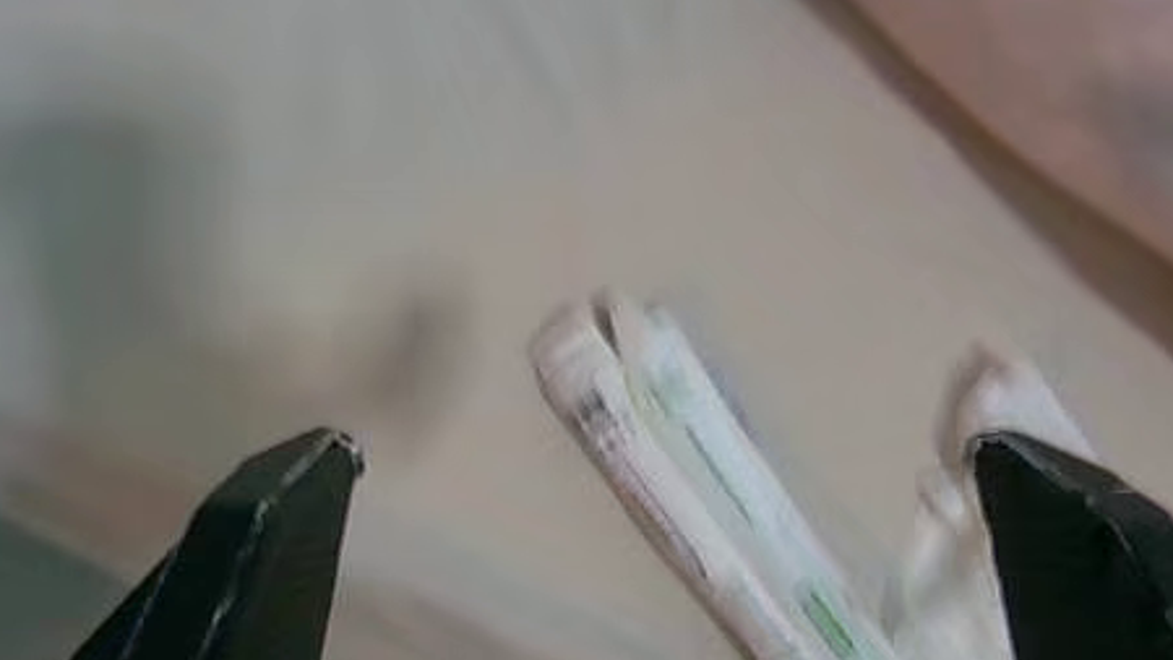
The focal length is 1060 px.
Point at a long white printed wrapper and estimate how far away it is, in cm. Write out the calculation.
Pixel: (619, 369)
Opposite edges: (674, 562), (781, 483)
Size in pixels = sqrt((781 - 674)**2 + (562 - 483)**2) = 133 px
Actual size ~ 3.4 cm
Distance from the camera = focal length * actual size / size in pixels = 1060 * 3.4 / 133 = 27.1 cm
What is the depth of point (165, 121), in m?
0.280
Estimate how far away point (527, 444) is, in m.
0.269
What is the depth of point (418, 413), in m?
0.268
